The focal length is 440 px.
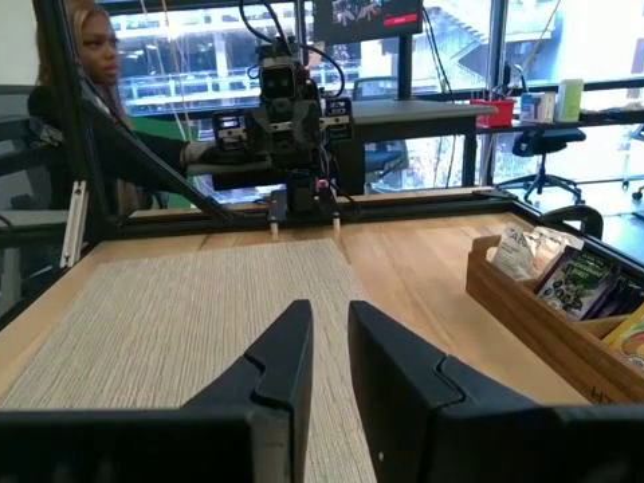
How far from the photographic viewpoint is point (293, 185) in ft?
2.429

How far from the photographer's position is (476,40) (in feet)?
12.129

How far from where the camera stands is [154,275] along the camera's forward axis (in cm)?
59.1

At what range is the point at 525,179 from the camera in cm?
380.9

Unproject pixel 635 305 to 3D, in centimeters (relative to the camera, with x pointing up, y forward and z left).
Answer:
(-5.1, 36.1, -24.9)

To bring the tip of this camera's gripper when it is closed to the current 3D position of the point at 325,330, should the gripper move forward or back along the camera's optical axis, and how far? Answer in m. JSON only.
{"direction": "forward", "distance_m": 0.324}

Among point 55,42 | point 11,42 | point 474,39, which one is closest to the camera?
point 55,42

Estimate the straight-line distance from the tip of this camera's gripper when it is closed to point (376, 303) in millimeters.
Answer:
382

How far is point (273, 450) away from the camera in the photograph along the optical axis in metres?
0.042

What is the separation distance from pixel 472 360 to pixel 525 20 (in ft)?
13.382

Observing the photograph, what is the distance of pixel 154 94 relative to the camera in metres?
3.465

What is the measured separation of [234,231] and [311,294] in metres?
0.297

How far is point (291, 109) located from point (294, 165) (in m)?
0.180

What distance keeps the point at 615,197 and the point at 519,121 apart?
1701mm

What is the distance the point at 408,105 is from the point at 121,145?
88.5 cm

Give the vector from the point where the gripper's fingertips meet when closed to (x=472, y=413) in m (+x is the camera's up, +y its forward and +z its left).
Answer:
(-0.002, -0.055, -0.015)

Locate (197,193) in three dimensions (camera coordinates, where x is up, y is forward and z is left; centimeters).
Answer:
(8.4, 75.9, 22.0)

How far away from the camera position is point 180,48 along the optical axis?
3352 mm

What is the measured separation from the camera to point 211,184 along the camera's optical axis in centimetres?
102.1

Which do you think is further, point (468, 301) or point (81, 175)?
point (81, 175)

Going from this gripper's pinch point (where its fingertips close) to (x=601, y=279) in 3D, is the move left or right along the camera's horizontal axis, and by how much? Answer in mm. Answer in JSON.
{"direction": "right", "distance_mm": 230}

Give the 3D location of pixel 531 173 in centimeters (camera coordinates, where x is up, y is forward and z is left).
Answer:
(57.6, 382.1, -177.7)

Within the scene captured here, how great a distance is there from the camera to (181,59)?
11.098ft

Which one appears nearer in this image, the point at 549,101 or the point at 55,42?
the point at 55,42

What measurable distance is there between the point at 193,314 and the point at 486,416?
46.5cm

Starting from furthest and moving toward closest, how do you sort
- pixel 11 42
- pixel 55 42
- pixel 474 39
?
pixel 474 39 > pixel 11 42 > pixel 55 42

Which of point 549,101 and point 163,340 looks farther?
point 549,101
